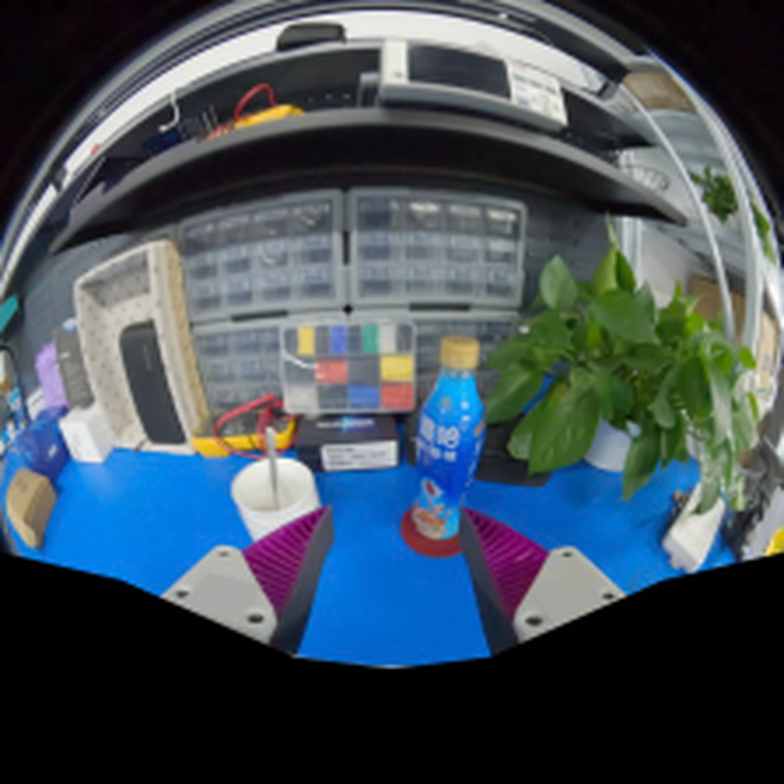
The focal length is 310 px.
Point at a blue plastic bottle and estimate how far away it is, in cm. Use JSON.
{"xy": [449, 439], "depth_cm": 24.2}
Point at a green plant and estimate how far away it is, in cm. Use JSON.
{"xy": [610, 355], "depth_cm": 30.0}
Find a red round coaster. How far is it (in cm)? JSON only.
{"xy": [435, 547], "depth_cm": 30.2}
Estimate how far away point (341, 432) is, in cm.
41.9
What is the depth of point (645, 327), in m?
0.233
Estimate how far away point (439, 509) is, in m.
0.289
